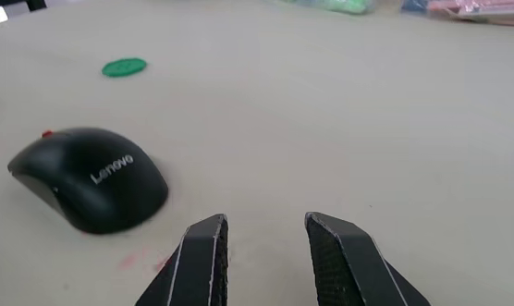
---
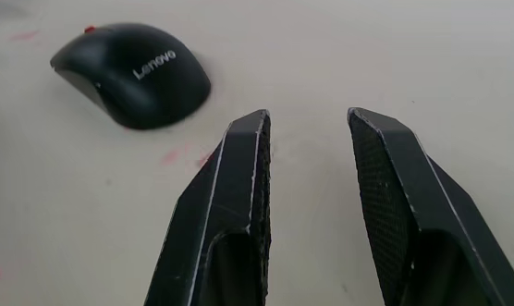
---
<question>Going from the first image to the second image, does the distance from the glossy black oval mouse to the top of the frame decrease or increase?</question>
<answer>decrease</answer>
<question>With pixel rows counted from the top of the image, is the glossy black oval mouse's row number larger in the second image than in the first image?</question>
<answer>no</answer>
